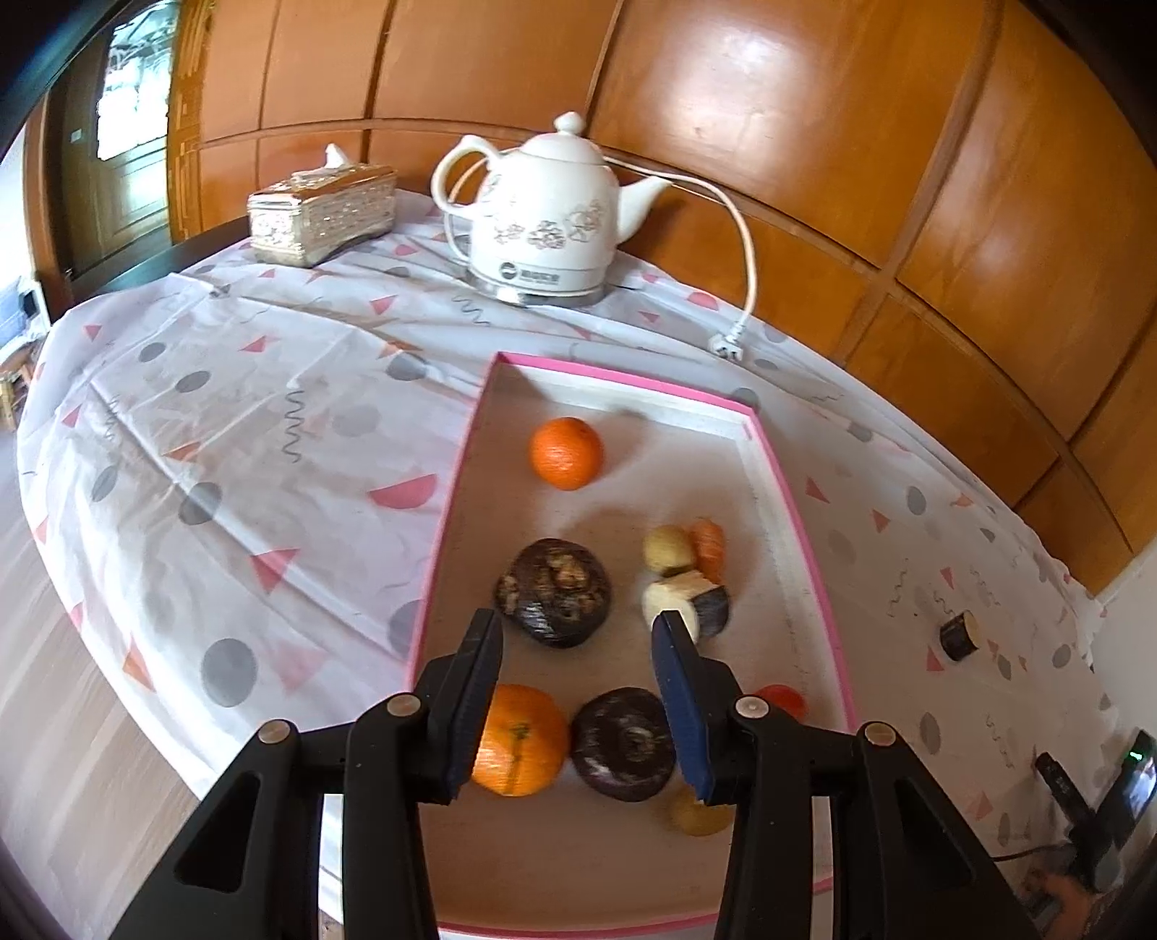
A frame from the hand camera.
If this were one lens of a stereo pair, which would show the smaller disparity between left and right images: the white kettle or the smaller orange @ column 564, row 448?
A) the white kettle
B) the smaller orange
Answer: A
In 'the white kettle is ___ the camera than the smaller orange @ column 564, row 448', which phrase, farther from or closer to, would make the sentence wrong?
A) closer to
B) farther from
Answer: A
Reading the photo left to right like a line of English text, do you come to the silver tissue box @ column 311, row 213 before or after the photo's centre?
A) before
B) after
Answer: A
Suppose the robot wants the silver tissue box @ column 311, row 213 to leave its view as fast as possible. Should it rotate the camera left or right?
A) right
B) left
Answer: A
